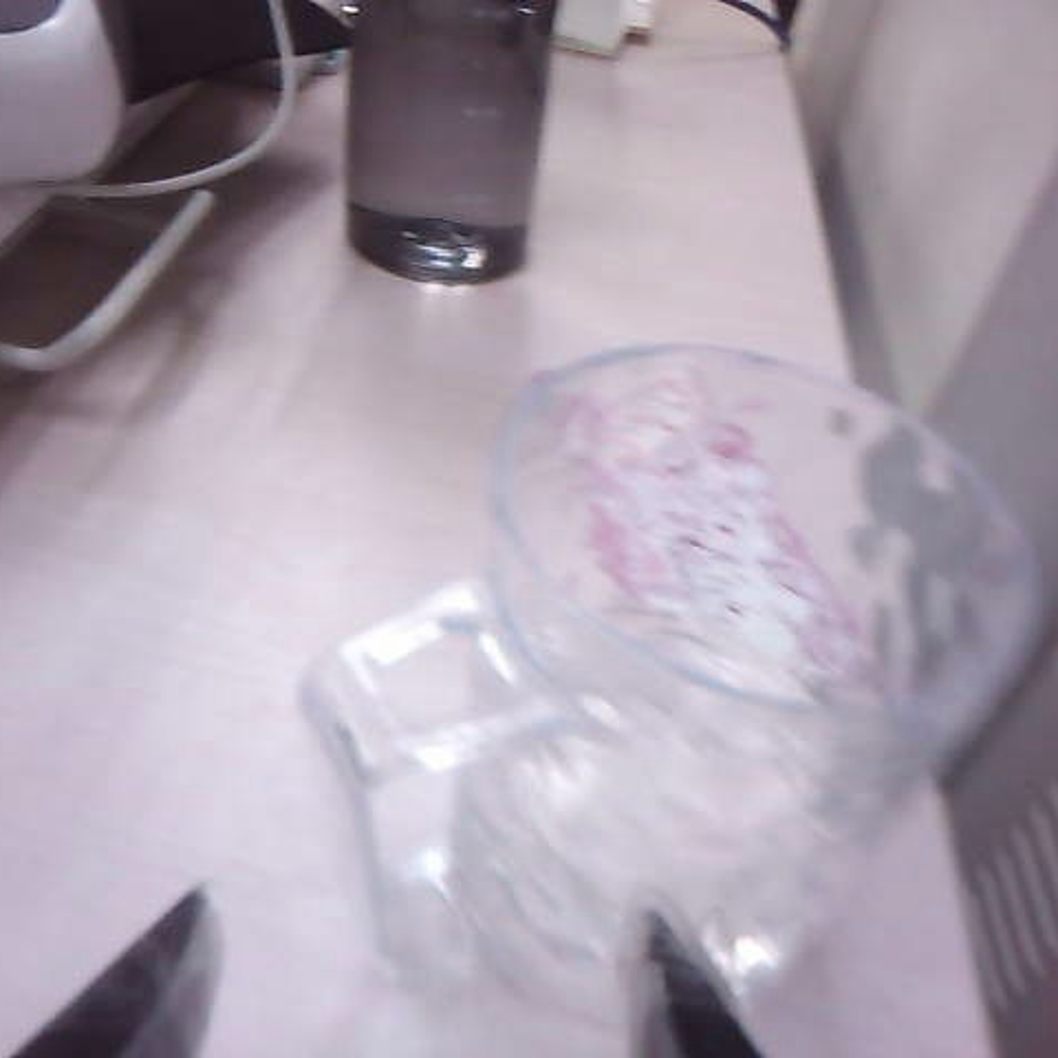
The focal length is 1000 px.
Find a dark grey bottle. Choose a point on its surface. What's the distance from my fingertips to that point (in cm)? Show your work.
Where the fingertips would meet: pixel (416, 933), depth ≈ 9.5 cm
Dark grey bottle: pixel (448, 76), depth ≈ 31.9 cm
Forward = object depth - fingertip depth = 31.9 - 9.5 = 22.4 cm
Right of the fingertips ≈ -1.2 cm
Down from the fingertips ≈ -18.3 cm
Straight-line distance = sqrt(forward^2 + right^2 + down^2) = sqrt(22.4^2 + (-1.2)^2 + (-18.3)^2) = 28.9 cm
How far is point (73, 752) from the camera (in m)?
0.203
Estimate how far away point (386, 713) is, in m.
0.221
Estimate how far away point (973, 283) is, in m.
0.351
